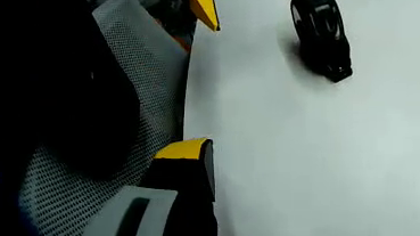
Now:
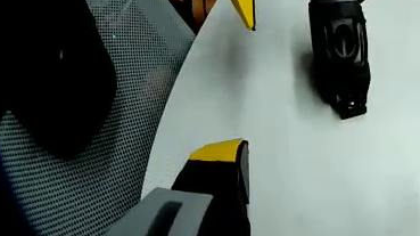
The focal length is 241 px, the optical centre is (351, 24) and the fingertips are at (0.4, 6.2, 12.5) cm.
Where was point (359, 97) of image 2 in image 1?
[345, 61]
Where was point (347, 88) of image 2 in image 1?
[335, 58]
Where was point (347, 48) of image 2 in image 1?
[330, 25]
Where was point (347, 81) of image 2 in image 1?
[334, 53]
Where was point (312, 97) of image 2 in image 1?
[307, 72]
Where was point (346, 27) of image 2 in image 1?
[326, 11]
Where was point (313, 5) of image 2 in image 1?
[296, 1]
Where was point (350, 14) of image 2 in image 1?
[325, 1]
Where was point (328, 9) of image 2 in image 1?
[310, 0]
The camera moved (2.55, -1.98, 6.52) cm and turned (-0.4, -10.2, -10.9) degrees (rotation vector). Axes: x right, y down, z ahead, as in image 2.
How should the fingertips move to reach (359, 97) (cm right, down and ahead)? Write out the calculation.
Same point in image 1: (345, 61)
Lens distortion: small
Without the rotation = (345, 61) rotated by (0.4, 10.2, 10.9) degrees = (381, 62)
Disparity in y = 62 - 97 = -35 px
Pixels from centre = 62 - 24 = 38 px
Depth = (focal length × move down - pixels from centre × move ahead) / disparity = (241 × (-1.98) - 38 × 6.52) / (-35) = (-477.18 - 247.76) / (-35) = -724.94 / (-35) = 20.7 cm
Right of the camera = (x - centre x) × depth / focal length = (359 - 351) × 20.7 / 241 = 0.7 cm
Down from the camera = (y - centre y) × depth / focal length = (97 - 24) × 20.7 / 241 = 6.3 cm
From the fingertips = (right, down, depth) - fingertips = (0.7, 6.3, 20.7) - (0.4, 6.2, 12.5) = (0.3, 0.1, 8.2) cm
Between the fingers? no
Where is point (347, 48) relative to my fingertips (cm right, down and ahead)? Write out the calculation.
Same point in image 1: (330, 25)
Lens distortion: small
Without the rotation = (330, 25) rotated by (0.4, 10.2, 10.9) degrees = (373, 23)
Disparity in x = 373 - 347 = 26 px
Pixels from centre = 373 - 351 = 22 px
Depth = (focal length × move right - pixels from centre × move ahead) / disparity = (241 × 2.55 - 22 × 6.52) / 26 = (614.55 - 143.44) / 26 = 471.11 / 26 = 18.1 cm
Right of the camera = (x - centre x) × depth / focal length = (347 - 351) × 18.1 / 241 = -0.3 cm
Down from the camera = (y - centre y) × depth / focal length = (48 - 24) × 18.1 / 241 = 1.8 cm
From the fingertips = (right, down, depth) - fingertips = (-0.3, 1.8, 18.1) - (0.4, 6.2, 12.5) = (-0.7, -4.4, 5.6) cm
Between the fingers? no
